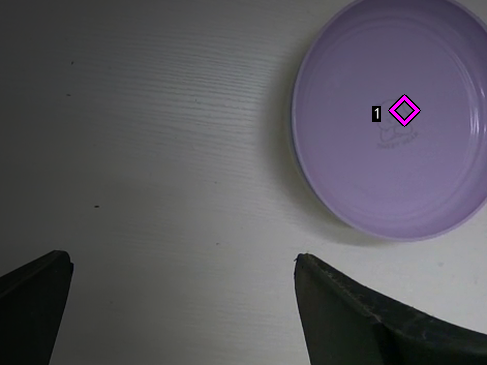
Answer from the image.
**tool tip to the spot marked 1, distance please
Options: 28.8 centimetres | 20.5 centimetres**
28.8 centimetres

